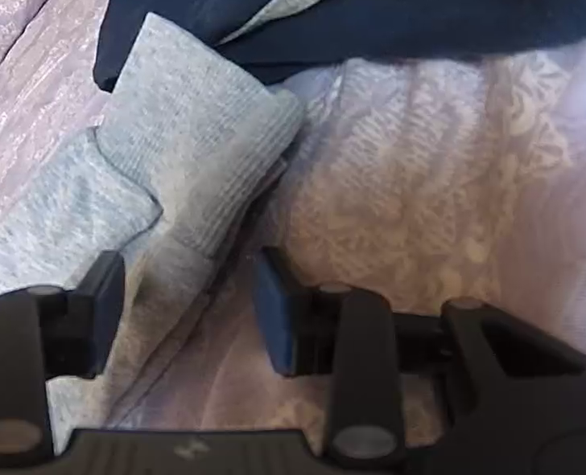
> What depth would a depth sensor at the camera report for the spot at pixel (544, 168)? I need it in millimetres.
approximately 121 mm
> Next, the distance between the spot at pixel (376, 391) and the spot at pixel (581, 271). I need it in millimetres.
approximately 57 mm
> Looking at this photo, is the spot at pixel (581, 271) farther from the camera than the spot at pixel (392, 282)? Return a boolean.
false
